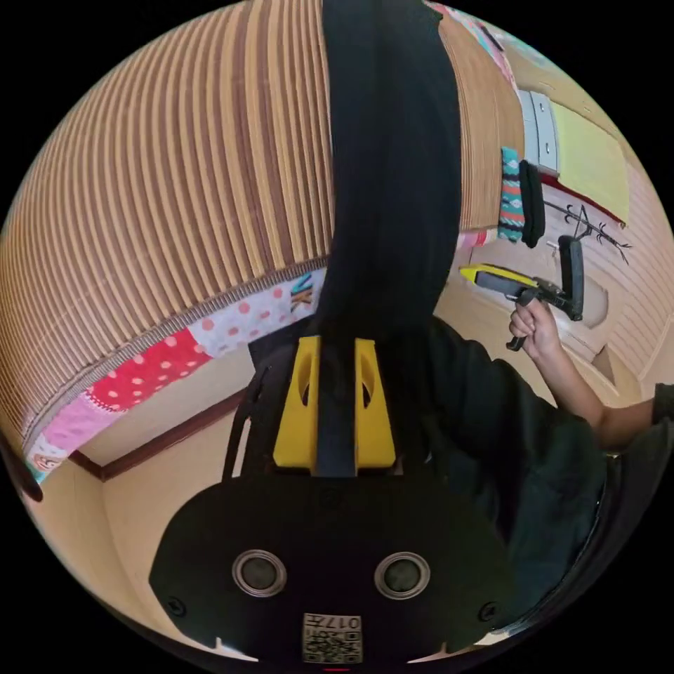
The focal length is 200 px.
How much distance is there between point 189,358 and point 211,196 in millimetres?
160

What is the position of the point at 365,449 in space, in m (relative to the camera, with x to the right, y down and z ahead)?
(0.008, 0.038, 0.065)

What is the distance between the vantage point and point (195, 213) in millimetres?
106

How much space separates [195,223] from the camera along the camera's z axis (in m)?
0.111

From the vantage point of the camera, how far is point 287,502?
0.144 ft

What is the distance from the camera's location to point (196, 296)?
0.144 metres

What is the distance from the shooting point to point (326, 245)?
0.205 meters

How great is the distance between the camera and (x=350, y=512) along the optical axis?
42 millimetres

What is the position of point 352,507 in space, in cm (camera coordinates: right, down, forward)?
(0.3, 4.6, 4.3)

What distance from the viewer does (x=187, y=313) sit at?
0.477 ft

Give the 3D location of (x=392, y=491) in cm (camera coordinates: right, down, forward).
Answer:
(1.5, 4.3, 4.7)

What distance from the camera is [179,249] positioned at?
11.3cm

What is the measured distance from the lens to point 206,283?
0.474 ft
